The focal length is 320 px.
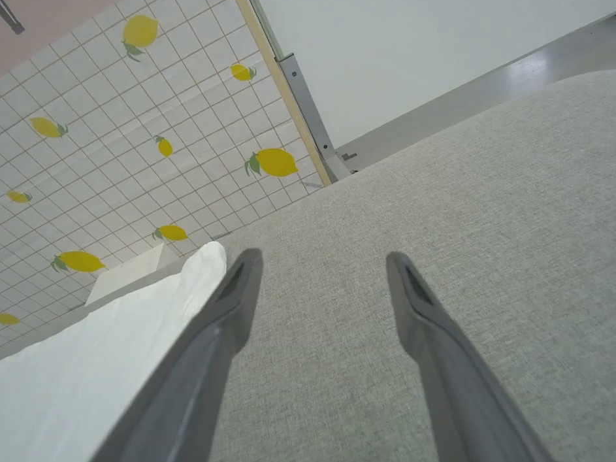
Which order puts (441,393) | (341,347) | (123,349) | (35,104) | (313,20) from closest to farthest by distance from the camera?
(441,393) → (341,347) → (123,349) → (35,104) → (313,20)

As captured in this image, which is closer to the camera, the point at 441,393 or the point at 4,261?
the point at 441,393

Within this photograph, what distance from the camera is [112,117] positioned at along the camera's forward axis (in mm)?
669

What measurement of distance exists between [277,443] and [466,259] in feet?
0.45

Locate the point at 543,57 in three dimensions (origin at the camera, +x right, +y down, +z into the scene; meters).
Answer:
(0.712, -0.524, 0.934)

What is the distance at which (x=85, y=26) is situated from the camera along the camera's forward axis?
573mm

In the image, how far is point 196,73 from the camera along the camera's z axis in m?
0.65

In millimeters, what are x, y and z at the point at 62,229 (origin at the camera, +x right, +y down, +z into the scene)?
(-612, -3, 795)

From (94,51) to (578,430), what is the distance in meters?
0.81

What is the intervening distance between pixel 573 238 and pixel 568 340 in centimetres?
6.2

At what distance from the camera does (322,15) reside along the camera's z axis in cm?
76.9

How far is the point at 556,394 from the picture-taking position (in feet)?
0.40

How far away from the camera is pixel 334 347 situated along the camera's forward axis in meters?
0.17

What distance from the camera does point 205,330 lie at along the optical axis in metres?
0.08

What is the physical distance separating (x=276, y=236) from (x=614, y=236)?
0.725 feet

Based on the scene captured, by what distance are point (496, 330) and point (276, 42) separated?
0.83 m

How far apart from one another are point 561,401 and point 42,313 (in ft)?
4.00

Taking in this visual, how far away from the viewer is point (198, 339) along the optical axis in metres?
0.07

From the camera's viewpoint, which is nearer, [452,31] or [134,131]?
[134,131]

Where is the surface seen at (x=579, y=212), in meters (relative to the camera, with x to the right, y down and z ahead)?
(0.154, -0.010, 0.176)

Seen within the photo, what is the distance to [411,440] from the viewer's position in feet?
0.40

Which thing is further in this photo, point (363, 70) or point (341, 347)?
point (363, 70)

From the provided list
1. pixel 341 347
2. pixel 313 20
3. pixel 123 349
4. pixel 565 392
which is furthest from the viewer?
pixel 313 20
